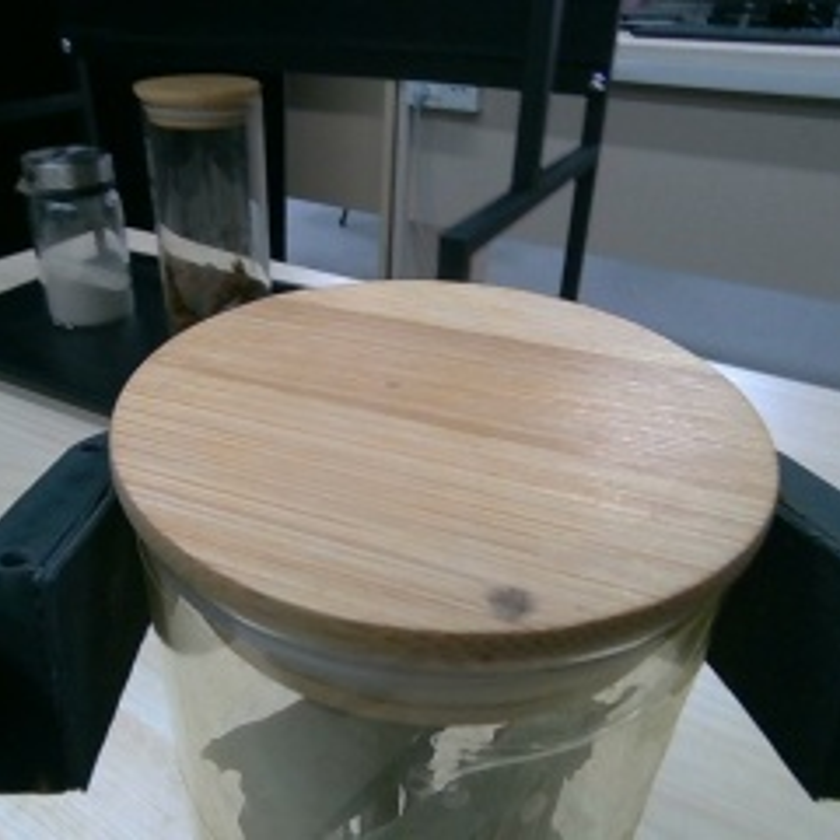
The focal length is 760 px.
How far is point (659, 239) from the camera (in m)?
1.568
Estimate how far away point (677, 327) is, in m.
2.139
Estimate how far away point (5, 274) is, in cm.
62.3
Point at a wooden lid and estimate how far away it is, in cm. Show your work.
Position in the image: (190, 103)
Endpoints: (141, 101), (253, 101)
Size in pixels = 253 - 141 = 112 px
Real size ≈ 5.7 cm
Distance = focal length · real size / size in pixels = 760 · 5.7 / 112 = 38.7 cm
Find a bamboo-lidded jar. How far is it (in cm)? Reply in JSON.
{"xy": [449, 474], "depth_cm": 6.2}
